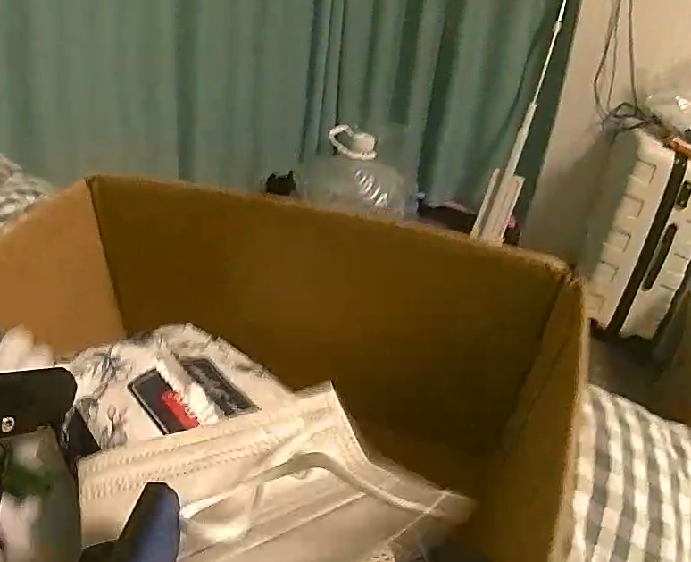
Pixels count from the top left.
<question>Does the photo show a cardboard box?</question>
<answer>yes</answer>
